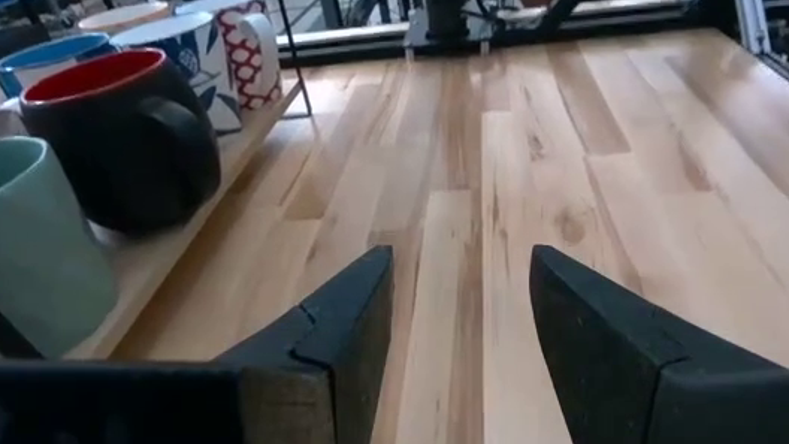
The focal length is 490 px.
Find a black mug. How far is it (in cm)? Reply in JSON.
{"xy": [114, 111], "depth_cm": 27.5}
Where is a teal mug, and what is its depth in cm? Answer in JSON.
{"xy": [24, 253], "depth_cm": 22.9}
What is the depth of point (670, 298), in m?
0.290
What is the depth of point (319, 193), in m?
0.440
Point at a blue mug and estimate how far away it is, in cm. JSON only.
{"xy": [41, 60], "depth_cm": 35.2}
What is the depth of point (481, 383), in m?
0.260
